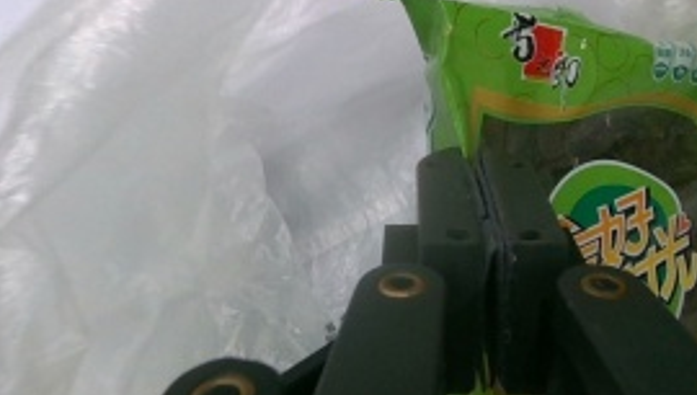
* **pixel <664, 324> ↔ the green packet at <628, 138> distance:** 0.08 meters
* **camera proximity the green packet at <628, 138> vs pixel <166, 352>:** the green packet at <628, 138>
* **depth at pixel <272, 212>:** 0.20 meters
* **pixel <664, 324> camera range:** 0.06 meters
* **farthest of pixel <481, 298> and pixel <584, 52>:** pixel <584, 52>
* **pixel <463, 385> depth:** 0.08 meters
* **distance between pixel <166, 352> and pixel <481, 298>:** 0.13 meters
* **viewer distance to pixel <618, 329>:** 0.06 meters
